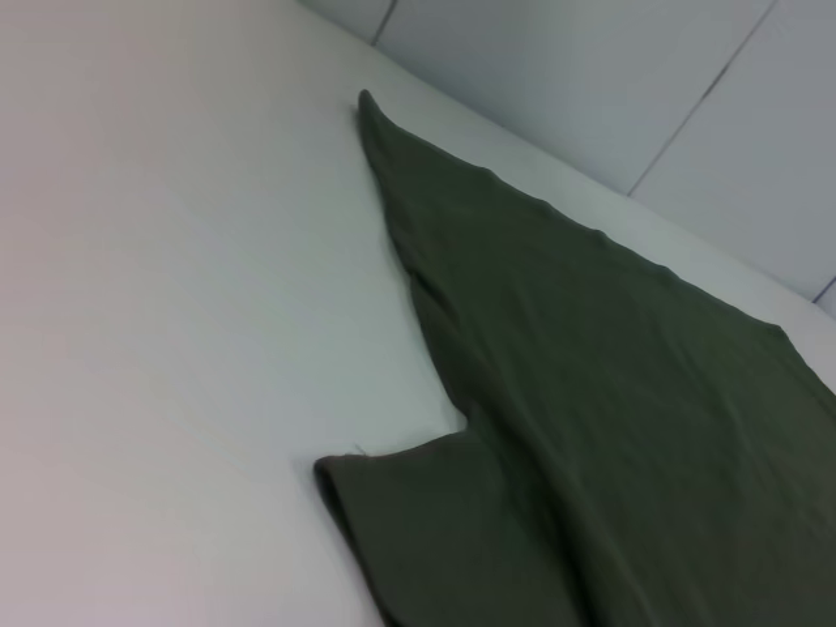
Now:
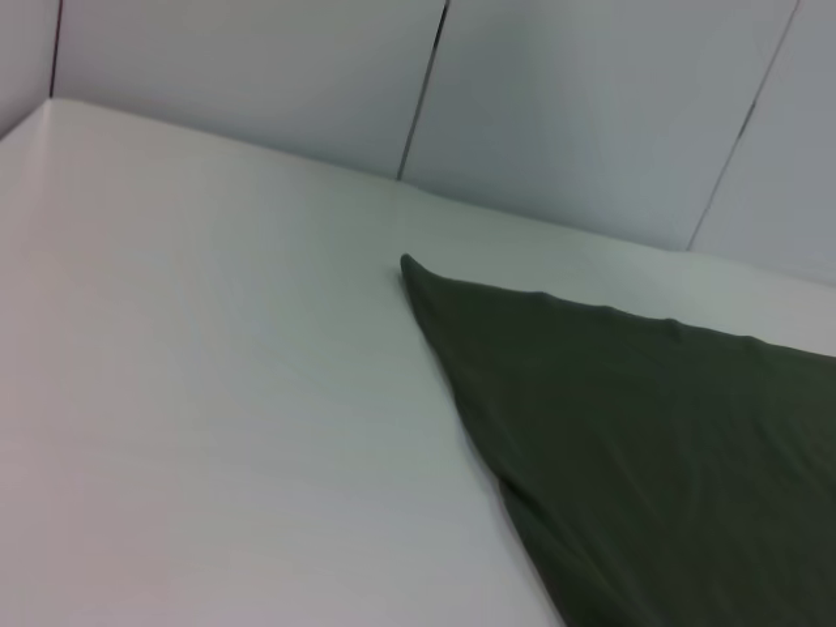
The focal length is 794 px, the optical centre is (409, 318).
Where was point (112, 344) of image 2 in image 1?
[54, 49]
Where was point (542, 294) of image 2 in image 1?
[489, 172]
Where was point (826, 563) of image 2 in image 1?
[688, 429]
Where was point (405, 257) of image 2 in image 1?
[364, 93]
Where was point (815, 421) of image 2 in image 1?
[706, 341]
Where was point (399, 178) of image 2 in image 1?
[373, 44]
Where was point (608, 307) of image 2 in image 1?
[546, 203]
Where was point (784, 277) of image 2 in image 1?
[708, 244]
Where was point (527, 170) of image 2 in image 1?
[499, 71]
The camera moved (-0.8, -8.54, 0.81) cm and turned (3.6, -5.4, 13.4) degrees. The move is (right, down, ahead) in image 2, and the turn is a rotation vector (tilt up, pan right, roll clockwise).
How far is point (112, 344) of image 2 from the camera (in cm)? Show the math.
Same point in image 1: (54, 49)
Lens distortion: small
Corrected for the turn = (54, 49) rotated by (-3.6, 5.4, -13.4) degrees = (101, 188)
Shift in y = 188 − 344 = -156 px
Pixels from centre = 188 − 318 = -130 px
Depth = (focal length × move down − pixels from centre × move ahead) / shift = (794 × (-8.54) − (-130) × 0.81) / (-156) = (-6780.76 − (-105.3)) / (-156) = -6675.46 / (-156) = 42.8 cm
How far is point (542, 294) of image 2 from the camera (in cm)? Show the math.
Same point in image 1: (489, 172)
Lens distortion: small
Corrected for the turn = (489, 172) rotated by (-3.6, 5.4, -13.4) degrees = (533, 198)
Shift in y = 198 − 294 = -96 px
Pixels from centre = 198 − 318 = -120 px
Depth = (focal length × move down − pixels from centre × move ahead) / shift = (794 × (-8.54) − (-120) × 0.81) / (-96) = (-6780.76 − (-97.2)) / (-96) = -6683.56 / (-96) = 69.6 cm
